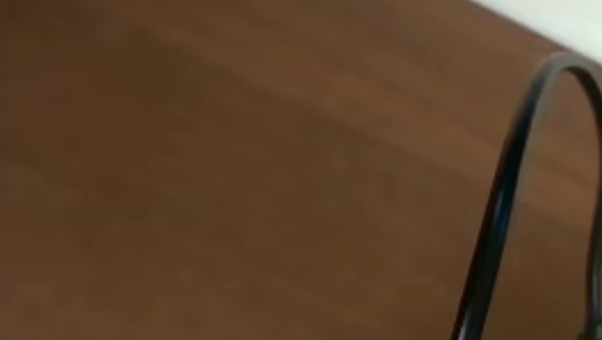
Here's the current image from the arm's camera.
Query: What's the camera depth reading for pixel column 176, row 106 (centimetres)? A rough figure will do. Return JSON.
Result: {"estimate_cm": 51}
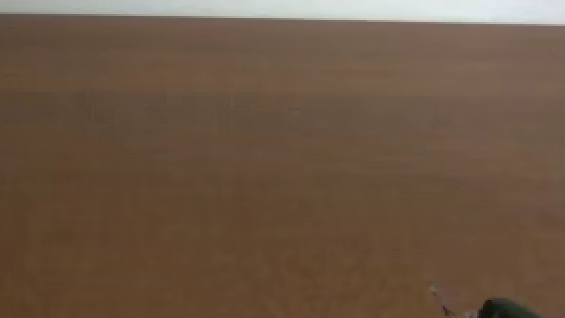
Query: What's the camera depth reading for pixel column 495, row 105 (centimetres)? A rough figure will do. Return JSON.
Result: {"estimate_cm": 53}
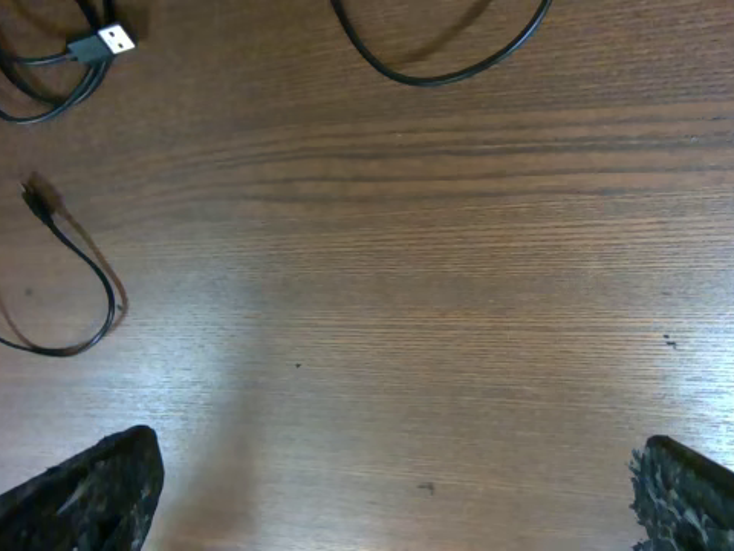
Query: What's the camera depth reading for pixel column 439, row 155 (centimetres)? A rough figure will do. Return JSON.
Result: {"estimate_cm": 23}
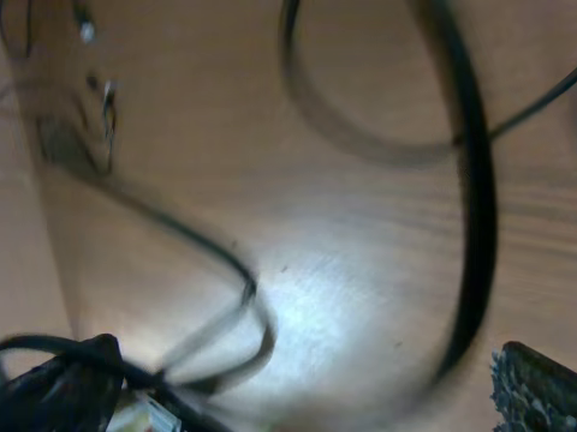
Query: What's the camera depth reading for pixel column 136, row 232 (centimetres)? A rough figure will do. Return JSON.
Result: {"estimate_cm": 55}
